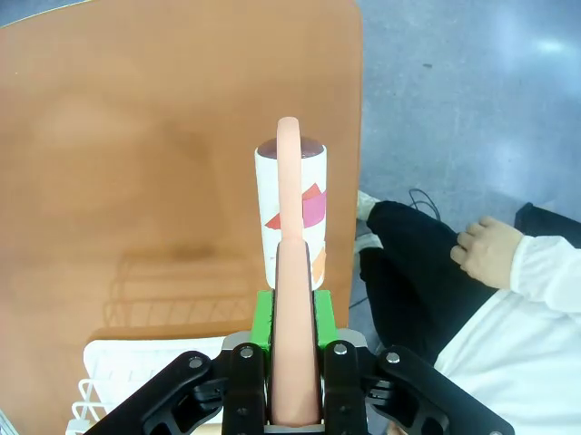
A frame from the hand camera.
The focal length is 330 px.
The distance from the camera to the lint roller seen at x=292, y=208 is 6.3 in.
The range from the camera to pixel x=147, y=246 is 12.7 in.
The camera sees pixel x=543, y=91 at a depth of 53.8 in.
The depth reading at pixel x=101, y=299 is 12.8 in.
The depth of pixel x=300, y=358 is 4.2 in.
